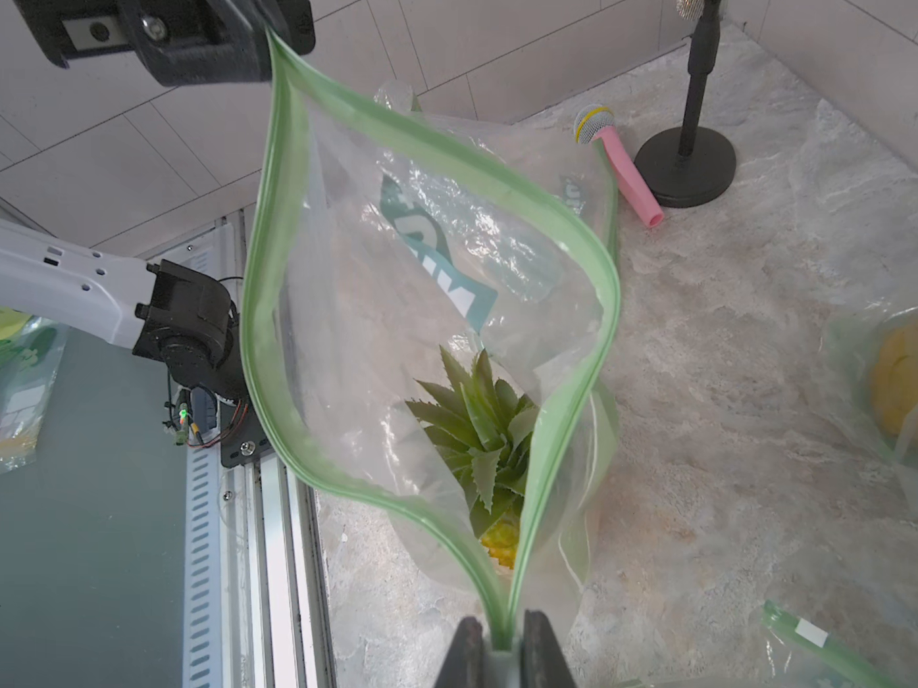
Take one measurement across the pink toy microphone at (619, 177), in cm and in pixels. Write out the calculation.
Actual span ~ 15.4 cm
Opposite edges: (585, 108), (641, 219)
Span in the image = sqrt((641 - 585)**2 + (219 - 108)**2) = 124 px
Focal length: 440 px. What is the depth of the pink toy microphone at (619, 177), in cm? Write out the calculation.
Depth = focal length * actual span / span in the image = 440 * 15.4 / 124 = 54.6 cm
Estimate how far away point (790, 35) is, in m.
0.565
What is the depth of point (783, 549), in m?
0.352
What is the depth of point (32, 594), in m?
0.487
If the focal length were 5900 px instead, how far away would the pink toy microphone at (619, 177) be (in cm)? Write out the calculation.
Depth = focal length * actual span / span in the image = 5900 * 15.4 / 124 = 732.7 cm
